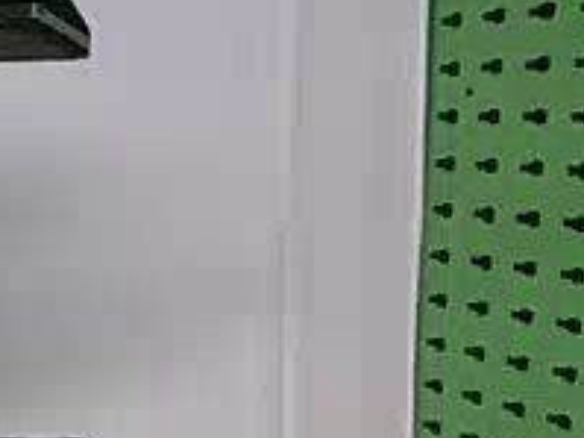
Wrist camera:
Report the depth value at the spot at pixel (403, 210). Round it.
approx. 27 in
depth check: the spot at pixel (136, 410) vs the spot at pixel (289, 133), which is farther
the spot at pixel (289, 133)
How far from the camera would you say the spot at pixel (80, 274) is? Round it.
approx. 17 in
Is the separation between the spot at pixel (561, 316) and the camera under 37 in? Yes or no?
yes
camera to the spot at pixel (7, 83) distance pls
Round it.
approx. 15 in
